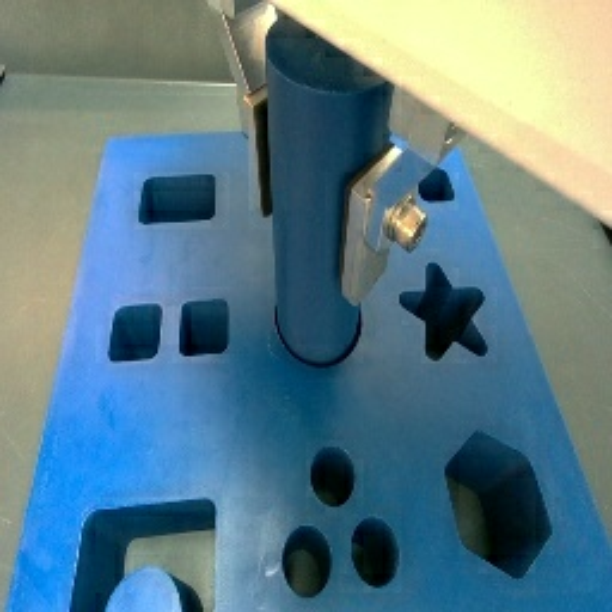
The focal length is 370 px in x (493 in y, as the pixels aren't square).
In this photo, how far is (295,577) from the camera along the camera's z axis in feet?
0.50

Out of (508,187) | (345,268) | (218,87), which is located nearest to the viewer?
(345,268)

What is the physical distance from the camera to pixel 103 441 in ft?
0.51

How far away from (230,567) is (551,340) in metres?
0.23

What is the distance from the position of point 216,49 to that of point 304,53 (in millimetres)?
249

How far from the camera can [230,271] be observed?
0.20 meters

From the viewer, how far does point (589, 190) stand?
0.200 ft

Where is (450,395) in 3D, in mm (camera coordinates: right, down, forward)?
(70, 31, 171)

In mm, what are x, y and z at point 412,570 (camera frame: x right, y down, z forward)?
(43, 75, 139)

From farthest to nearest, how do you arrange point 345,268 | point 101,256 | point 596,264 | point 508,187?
point 508,187 > point 596,264 > point 101,256 > point 345,268

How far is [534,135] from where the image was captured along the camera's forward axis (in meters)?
0.06

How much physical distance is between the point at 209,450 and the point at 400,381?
8.9 centimetres

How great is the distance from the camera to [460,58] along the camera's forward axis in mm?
66

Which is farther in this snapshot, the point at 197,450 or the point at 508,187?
the point at 508,187

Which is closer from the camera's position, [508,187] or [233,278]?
[233,278]

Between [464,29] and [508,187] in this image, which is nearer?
[464,29]

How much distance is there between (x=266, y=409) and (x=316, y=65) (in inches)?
4.16

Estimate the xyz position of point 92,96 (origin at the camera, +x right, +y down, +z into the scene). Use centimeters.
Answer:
(-18.4, -13.9, 32.7)

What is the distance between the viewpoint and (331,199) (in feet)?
0.40

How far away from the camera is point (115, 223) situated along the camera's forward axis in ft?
0.68

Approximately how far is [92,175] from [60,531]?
0.711 ft

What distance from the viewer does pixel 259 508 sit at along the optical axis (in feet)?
0.48

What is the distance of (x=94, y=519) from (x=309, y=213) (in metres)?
0.12
